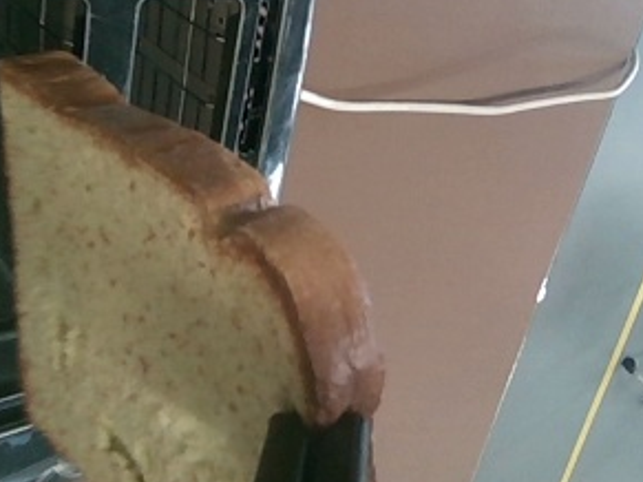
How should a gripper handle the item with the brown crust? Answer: Grip it gently by the crust so the soft inside isn't crushed or torn.
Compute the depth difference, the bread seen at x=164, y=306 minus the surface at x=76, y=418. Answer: Roughly -5.1 cm
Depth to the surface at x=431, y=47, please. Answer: Roughly 60.8 cm
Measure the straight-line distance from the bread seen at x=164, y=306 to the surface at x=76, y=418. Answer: Roughly 6.8 cm
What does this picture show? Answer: A gripper holds a slice of bread beside a metal appliance with wire grilles, with a pale cable lying across a brown surface.
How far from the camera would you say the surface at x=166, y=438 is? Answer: Roughly 19.6 cm
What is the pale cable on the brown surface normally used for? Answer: A cable like that normally carries electricity to a device.
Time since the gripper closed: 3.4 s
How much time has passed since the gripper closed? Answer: 3.4 seconds
